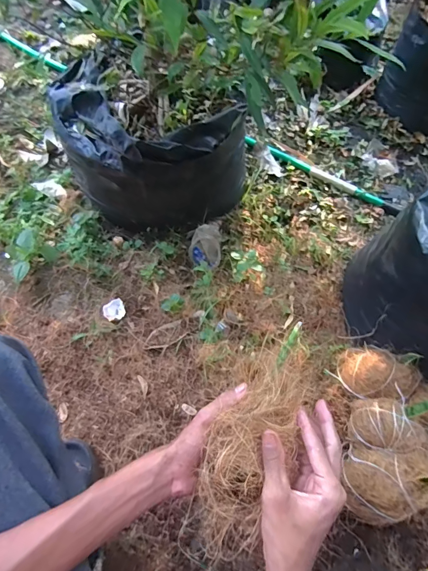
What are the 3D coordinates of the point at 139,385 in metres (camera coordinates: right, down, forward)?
(-0.132, 0.178, 0.655)

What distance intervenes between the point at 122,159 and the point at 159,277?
25.3cm

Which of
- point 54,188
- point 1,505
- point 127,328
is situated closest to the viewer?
point 1,505

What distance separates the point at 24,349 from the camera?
375mm

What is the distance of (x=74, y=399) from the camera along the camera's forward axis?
0.648 m

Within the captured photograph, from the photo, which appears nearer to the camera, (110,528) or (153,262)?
(110,528)

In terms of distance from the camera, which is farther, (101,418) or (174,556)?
(101,418)

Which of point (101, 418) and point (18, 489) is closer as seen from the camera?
point (18, 489)

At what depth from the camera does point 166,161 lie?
2.115ft

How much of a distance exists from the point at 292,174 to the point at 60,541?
895 mm

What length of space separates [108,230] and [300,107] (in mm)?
701

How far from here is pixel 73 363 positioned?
2.188 feet

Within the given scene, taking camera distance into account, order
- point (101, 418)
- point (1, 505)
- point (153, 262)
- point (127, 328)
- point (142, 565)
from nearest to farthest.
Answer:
point (1, 505), point (142, 565), point (101, 418), point (127, 328), point (153, 262)

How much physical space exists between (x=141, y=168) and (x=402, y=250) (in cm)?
45.4

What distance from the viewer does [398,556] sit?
1.852 feet

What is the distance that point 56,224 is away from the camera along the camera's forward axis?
824 millimetres

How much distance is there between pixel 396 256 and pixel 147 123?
521mm

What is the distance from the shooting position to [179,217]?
0.792m

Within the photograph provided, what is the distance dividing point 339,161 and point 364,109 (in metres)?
0.262

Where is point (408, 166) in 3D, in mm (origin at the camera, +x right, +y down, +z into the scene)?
(553, -338, 1050)

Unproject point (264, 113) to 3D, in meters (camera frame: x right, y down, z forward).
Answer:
(0.154, -0.521, 1.120)

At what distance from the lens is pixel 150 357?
0.681 meters

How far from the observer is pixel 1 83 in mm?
1078
